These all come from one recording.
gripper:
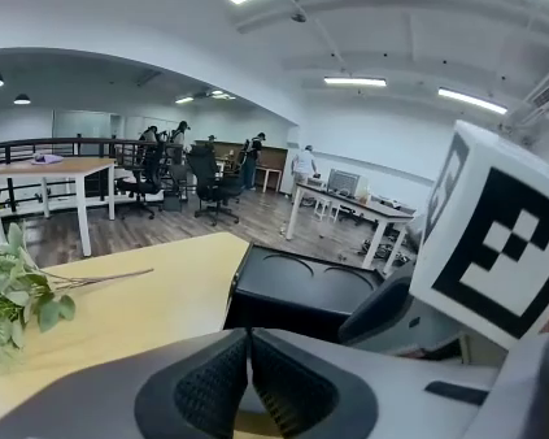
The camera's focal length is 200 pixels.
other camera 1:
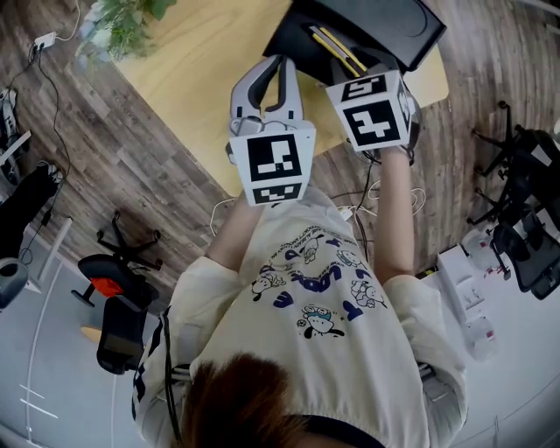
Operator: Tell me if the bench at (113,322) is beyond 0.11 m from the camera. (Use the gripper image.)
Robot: yes
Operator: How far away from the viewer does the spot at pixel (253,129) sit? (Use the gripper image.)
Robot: 5.38 m
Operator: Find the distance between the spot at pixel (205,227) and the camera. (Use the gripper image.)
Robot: 2.26 m
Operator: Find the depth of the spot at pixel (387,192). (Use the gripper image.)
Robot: 4.50 m
